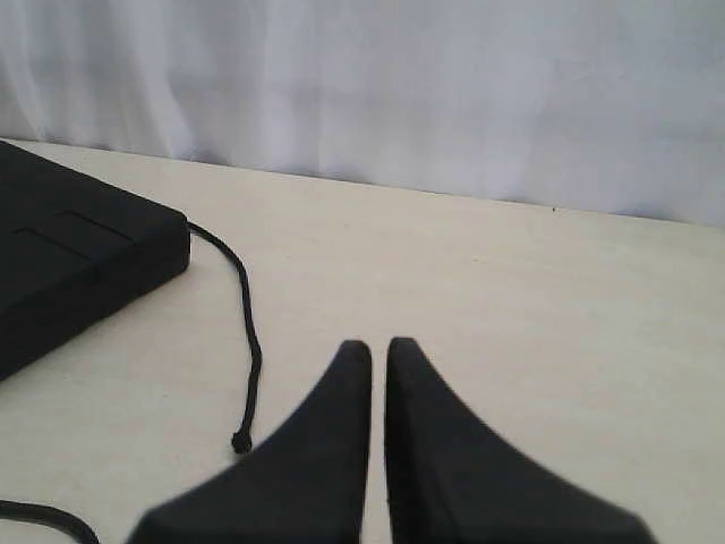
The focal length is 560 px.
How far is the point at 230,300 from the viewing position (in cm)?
48.8

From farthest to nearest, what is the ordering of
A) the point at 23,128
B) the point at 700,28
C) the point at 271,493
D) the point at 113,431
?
the point at 23,128 → the point at 700,28 → the point at 113,431 → the point at 271,493

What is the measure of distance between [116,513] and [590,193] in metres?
0.62

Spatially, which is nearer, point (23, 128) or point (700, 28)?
point (700, 28)

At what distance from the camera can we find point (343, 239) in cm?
60.4

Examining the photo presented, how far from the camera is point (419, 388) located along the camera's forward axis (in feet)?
0.31

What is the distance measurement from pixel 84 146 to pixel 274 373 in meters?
0.54

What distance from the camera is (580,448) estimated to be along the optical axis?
374mm

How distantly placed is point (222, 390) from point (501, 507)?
36.1 centimetres

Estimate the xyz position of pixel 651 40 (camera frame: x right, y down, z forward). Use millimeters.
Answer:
(315, -227, 611)

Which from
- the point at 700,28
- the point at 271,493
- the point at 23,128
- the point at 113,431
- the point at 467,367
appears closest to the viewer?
the point at 271,493

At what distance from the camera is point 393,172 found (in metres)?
0.73

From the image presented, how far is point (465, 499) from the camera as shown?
0.06 m

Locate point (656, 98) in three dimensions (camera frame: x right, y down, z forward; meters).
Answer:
(0.335, -0.173, 0.640)

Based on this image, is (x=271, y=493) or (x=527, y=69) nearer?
(x=271, y=493)

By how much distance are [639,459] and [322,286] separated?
0.933 ft

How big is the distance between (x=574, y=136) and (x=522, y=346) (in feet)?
1.07

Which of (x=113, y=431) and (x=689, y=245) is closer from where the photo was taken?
(x=113, y=431)

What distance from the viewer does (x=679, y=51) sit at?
61.3 centimetres

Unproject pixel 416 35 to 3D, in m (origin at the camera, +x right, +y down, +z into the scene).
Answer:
(0.063, -0.246, 0.644)

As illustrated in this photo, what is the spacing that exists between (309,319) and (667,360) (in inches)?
11.69

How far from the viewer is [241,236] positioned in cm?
59.1

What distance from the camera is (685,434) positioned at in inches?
15.42
